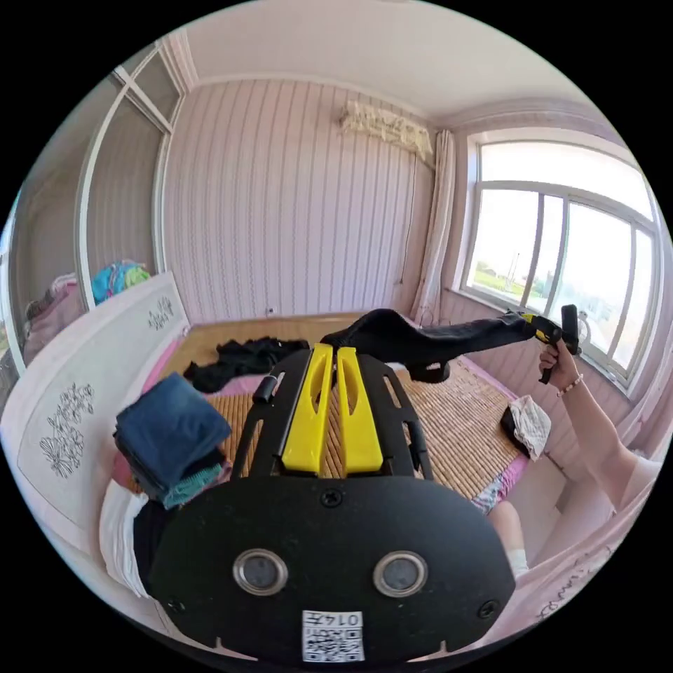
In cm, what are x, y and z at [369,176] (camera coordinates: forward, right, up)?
(153.7, 29.4, 165.1)

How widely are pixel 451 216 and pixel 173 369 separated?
296.7 cm

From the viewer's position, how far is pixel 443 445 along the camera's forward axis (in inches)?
29.89

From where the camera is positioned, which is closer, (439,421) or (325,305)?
(439,421)

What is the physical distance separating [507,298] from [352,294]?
1718 millimetres

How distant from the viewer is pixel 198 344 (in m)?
1.303

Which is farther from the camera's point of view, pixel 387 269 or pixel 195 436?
pixel 387 269

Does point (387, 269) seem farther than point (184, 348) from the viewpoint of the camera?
Yes

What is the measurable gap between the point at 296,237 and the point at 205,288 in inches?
38.33

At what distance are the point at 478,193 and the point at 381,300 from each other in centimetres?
183.9

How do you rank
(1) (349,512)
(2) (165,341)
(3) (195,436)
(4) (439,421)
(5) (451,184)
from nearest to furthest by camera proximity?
(1) (349,512), (3) (195,436), (4) (439,421), (2) (165,341), (5) (451,184)

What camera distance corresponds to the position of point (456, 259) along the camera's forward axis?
1939mm

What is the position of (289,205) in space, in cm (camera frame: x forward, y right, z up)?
(147.2, -44.0, 121.1)

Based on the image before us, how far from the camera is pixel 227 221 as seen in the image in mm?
1348

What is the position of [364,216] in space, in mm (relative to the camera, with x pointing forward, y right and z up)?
(1726, 245, 1257)

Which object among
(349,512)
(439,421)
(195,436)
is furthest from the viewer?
(439,421)

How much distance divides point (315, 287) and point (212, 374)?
1.296 metres

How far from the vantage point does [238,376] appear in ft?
3.475

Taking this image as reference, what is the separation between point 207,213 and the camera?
1248 mm

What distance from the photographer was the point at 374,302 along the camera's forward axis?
223.6 centimetres

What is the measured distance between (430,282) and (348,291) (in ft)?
3.227

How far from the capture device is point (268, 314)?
6.146ft

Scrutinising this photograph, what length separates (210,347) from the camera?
50.56 inches
